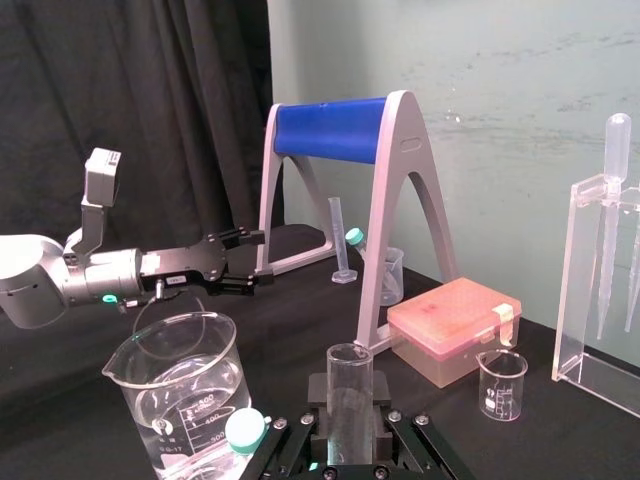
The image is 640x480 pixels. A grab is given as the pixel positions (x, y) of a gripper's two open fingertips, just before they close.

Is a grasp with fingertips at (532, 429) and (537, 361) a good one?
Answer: No

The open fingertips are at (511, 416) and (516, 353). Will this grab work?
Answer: No

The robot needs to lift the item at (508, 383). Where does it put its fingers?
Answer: [[464, 383], [539, 396]]

